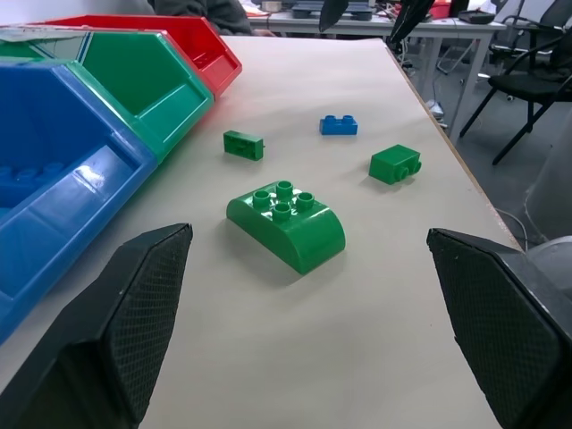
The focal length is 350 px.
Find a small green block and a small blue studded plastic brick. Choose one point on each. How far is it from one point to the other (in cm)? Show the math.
Small green block: at (396, 163), depth ≈ 23.7 cm
Small blue studded plastic brick: at (331, 125), depth ≈ 31.0 cm
Offset in the image plane ≈ 5.6 cm
Depth offset = 31.0 - 23.7 = 7.3 cm
Distance = sqrt(offset in the image plane^2 + depth offset^2) = sqrt(5.6^2 + 7.3^2) = 9.2 cm
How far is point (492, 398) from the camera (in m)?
0.071
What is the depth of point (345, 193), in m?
0.234
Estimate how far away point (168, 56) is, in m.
0.278
